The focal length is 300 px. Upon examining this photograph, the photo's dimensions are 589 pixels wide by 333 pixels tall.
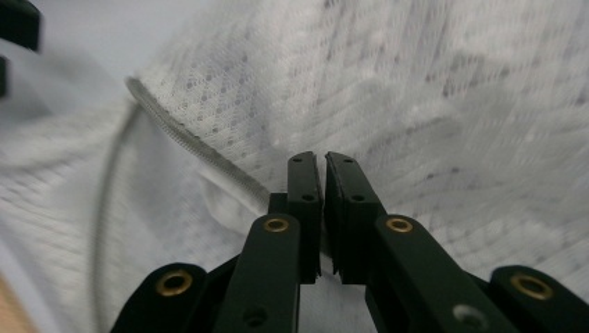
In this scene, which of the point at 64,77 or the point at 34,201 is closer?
the point at 34,201

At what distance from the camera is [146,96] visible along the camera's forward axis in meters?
0.16

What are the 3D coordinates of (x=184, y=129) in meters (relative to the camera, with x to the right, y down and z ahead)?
(-0.053, -0.018, 0.145)

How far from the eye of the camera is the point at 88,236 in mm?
138

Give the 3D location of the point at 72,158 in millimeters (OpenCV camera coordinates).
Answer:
(-118, -4, 160)

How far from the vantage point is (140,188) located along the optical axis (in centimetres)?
15.5

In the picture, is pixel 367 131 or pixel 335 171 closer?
pixel 335 171

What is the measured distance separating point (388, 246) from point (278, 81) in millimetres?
101

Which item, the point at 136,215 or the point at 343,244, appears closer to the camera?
the point at 343,244

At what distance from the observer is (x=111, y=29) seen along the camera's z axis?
22.1 cm

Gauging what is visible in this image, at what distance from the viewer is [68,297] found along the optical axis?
0.12 metres

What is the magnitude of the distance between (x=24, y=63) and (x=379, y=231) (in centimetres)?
24.5

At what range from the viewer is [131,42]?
0.21m

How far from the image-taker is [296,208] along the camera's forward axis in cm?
7.8

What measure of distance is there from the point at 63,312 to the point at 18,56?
17.6cm

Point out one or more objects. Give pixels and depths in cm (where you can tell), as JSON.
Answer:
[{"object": "zipper tape", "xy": [193, 146], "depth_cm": 14.0}, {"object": "mesh", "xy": [429, 89]}]

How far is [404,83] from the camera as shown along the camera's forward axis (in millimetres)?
136

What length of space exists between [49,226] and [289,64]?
0.443 feet
